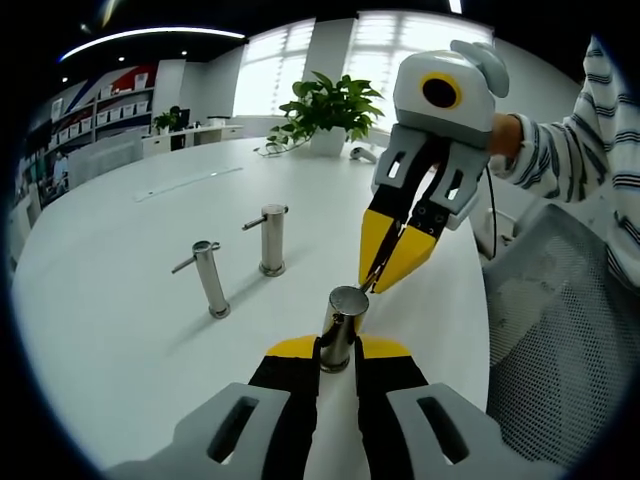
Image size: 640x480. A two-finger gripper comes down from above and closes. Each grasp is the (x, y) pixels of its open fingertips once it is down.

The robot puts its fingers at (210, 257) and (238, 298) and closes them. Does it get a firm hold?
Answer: Yes

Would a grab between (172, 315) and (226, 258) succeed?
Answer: Yes

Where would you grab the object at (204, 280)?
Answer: [[186, 273], [231, 298]]

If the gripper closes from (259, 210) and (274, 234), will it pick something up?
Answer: No

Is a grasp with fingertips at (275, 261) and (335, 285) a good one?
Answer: No

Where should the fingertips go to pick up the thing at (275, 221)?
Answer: [[250, 231], [294, 250]]

